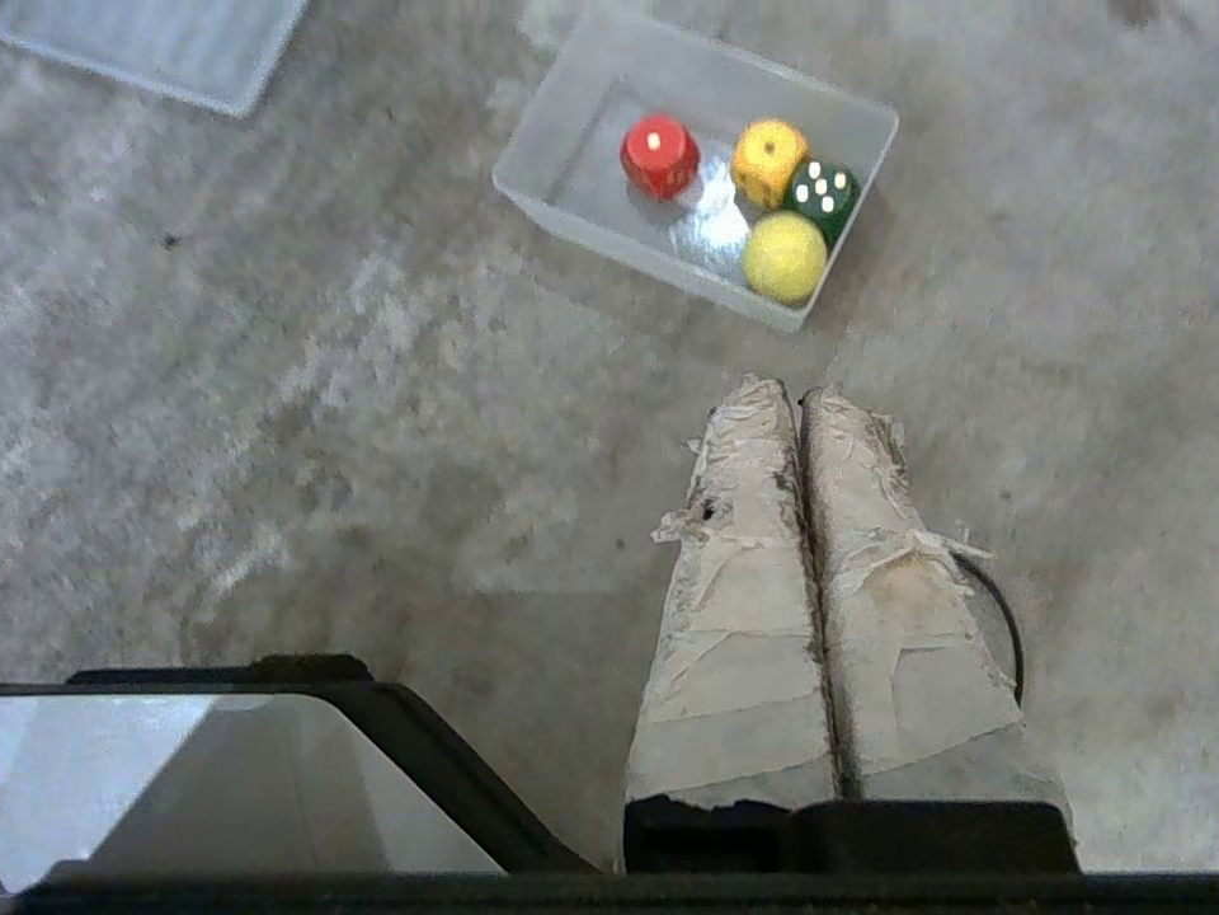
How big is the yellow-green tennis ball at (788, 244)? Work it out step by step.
Real span ~ 6.5 cm
Edge pixels: (768, 296), (800, 216)
Span in the image = sqrt((800 - 768)**2 + (296 - 216)**2) = 86 px
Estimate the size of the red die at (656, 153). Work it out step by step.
Real span ~ 6.1 cm
Edge pixels: (631, 128), (687, 183)
Span in the image = sqrt((687 - 631)**2 + (183 - 128)**2) = 78 px
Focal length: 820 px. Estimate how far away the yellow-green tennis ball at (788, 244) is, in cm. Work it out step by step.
Depth = focal length * real span / span in the image = 820 * 6.5 / 86 = 62.0 cm
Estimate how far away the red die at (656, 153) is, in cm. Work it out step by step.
Depth = focal length * real span / span in the image = 820 * 6.1 / 78 = 64.1 cm
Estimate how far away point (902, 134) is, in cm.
69.7
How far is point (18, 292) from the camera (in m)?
0.722
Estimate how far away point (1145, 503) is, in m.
0.628
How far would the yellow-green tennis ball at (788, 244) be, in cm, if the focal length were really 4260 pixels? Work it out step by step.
Depth = focal length * real span / span in the image = 4260 * 6.5 / 86 = 322.0 cm
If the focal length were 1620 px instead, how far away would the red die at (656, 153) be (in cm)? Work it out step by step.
Depth = focal length * real span / span in the image = 1620 * 6.1 / 78 = 126.7 cm
